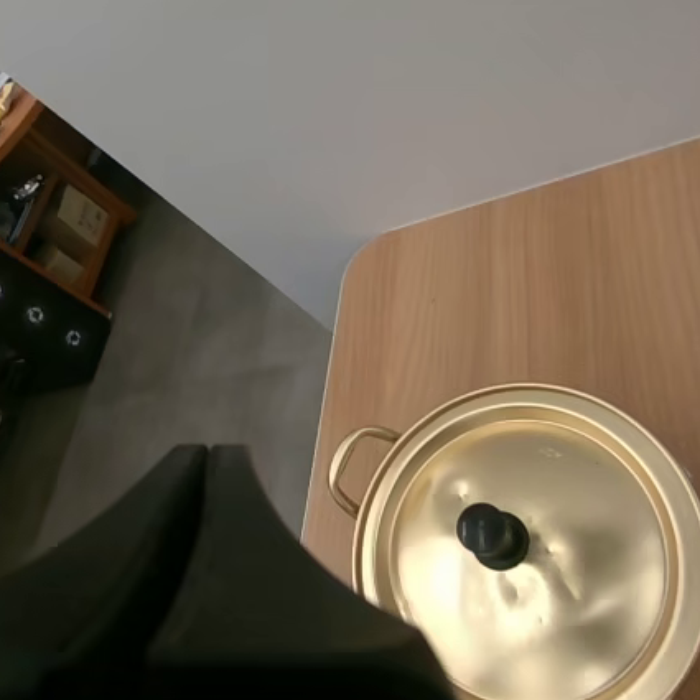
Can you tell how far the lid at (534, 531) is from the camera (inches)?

12.2 inches

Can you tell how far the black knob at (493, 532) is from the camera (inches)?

11.2 inches

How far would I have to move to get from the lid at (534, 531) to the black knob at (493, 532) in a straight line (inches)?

1.6 inches

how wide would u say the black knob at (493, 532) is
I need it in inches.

1.3 inches

